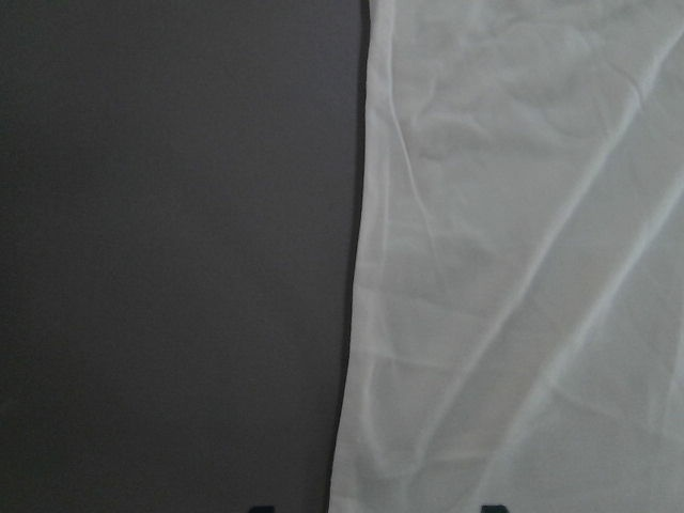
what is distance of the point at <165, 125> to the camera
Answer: Approx. 6.9 inches
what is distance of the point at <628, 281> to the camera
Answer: Approx. 7.8 inches
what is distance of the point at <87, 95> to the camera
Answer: Approx. 6.8 inches
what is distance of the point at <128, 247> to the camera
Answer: Approx. 6.6 inches
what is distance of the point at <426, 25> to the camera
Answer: Approx. 7.7 inches
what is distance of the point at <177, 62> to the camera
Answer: Approx. 7.1 inches
